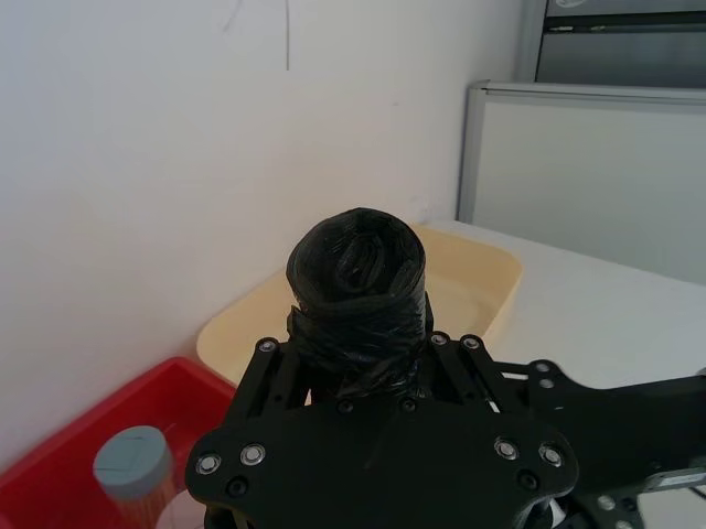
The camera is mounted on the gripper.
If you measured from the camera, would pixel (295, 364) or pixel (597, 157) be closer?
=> pixel (295, 364)
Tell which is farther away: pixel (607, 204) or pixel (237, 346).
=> pixel (607, 204)
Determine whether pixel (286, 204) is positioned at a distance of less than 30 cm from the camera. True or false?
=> false
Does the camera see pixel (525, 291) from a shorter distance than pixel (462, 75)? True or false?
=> true
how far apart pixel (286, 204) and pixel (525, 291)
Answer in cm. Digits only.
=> 39.1
